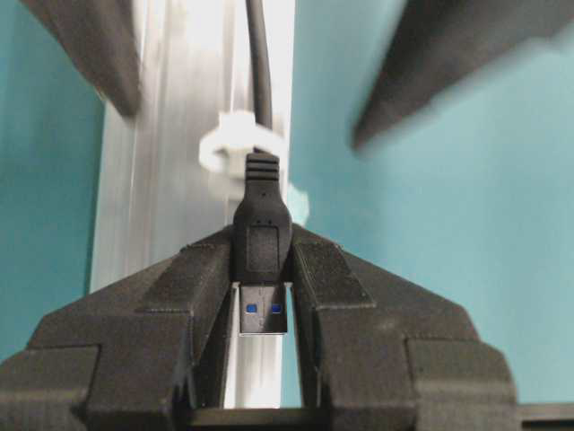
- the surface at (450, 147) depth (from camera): 21 cm
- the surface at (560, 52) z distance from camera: 22 cm
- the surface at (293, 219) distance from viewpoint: 21 cm
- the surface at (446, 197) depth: 21 cm
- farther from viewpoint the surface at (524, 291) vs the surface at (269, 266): The surface at (524, 291)
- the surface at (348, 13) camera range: 22 cm
